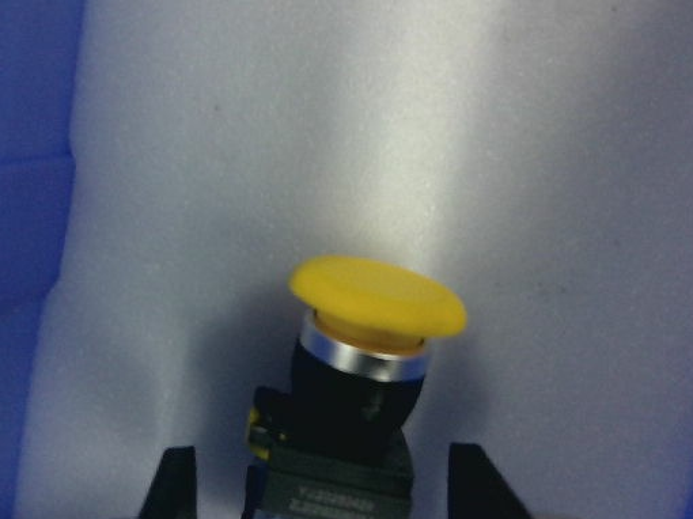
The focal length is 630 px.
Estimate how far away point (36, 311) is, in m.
0.159
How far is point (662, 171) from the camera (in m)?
0.151
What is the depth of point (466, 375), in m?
0.163
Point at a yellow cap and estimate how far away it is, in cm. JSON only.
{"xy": [372, 305], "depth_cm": 13.2}
